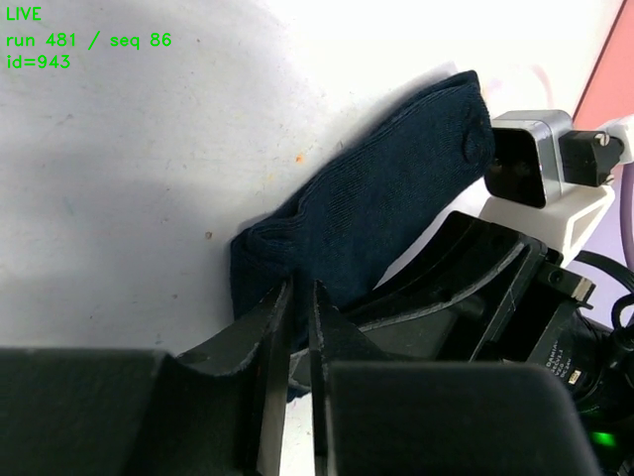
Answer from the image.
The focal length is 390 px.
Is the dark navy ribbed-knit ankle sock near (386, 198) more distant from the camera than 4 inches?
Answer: yep
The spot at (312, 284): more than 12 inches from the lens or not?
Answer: nope
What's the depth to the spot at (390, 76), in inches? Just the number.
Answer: 6.3
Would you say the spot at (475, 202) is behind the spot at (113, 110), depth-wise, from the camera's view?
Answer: yep
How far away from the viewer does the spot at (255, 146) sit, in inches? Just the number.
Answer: 5.0
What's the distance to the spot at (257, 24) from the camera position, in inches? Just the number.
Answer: 4.4
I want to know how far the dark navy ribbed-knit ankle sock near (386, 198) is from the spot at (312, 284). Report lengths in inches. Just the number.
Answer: 2.2
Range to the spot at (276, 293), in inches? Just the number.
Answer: 5.0
